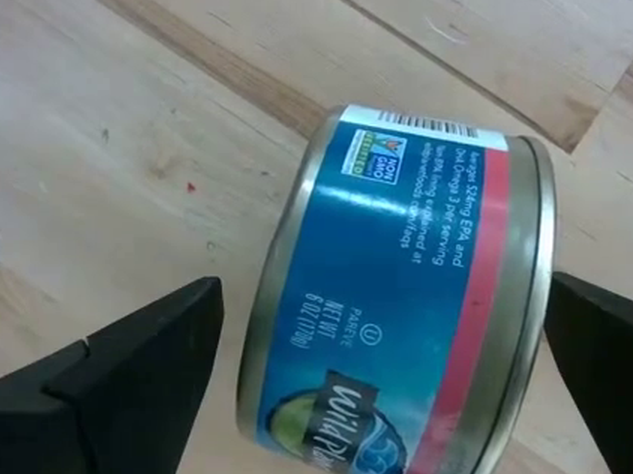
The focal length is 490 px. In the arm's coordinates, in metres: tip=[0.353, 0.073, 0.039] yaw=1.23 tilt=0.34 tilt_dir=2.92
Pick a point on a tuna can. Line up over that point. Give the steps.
Tuna can: at (404, 290)
Going straight down, the gripper lands at: (394, 302)
Error right in the picture ≈ 0.000 m
Error up in the picture ≈ 0.009 m
Picture right, in the arm's axes = (cos(yaw), sin(yaw)) = (cos(1.23), sin(1.23)) = (0.334, 0.942)
Picture up, in the arm's axes = (-sin(yaw), cos(yaw)) = (-0.942, 0.334)
Move = error right × picture right + error up × picture up = 0.000 × (0.334, 0.942) + 0.009 × (-0.942, 0.334) = (-0.008, 0.003) m
New position = tip + move = (0.353, 0.073) + (-0.008, 0.003) = (0.345, 0.076) m
Length of the move = √((-0.008)² + 0.003²) = 0.009 m
Lined up before moving (within 0.02 m)? 0.009 < 0.02, so yes
